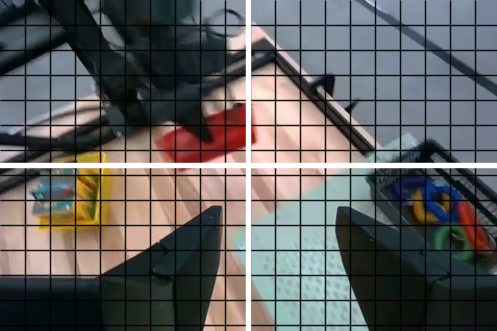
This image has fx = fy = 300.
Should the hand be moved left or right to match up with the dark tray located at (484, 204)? right
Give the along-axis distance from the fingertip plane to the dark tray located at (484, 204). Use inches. about 8.8 in
